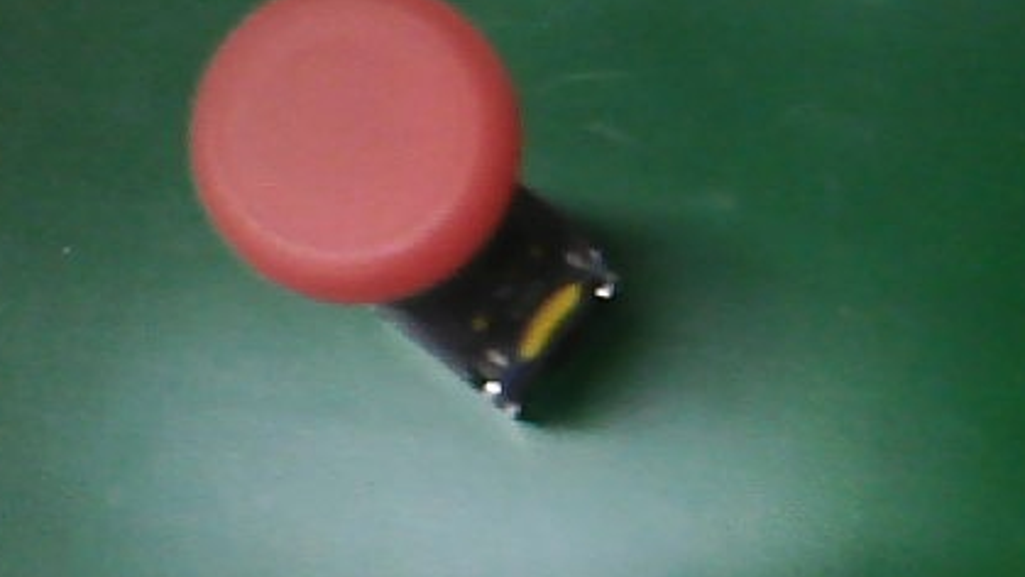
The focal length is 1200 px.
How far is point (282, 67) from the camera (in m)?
0.13
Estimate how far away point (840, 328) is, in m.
0.20
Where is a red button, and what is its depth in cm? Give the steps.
Location: (355, 125)
Endpoints: (192, 140), (519, 140)
Apparent size = 519 - 192 = 327 px
Actual size: about 3.5 cm
Distance from the camera = focal length * actual size / apparent size = 1200 * 3.5 / 327 = 12.8 cm
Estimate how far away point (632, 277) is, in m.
0.21
